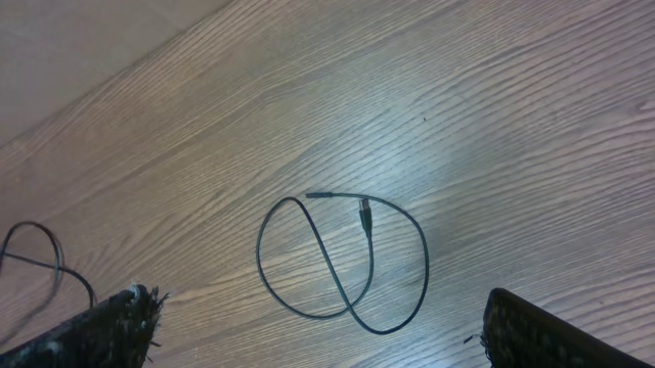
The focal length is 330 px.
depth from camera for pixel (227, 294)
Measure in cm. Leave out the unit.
48.7
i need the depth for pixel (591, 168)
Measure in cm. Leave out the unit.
37.4
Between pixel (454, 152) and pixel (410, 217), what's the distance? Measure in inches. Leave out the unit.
3.8
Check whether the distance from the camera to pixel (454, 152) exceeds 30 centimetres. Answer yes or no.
Yes
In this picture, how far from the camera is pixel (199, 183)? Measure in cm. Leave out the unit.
50.4
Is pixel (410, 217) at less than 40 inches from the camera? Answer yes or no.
Yes
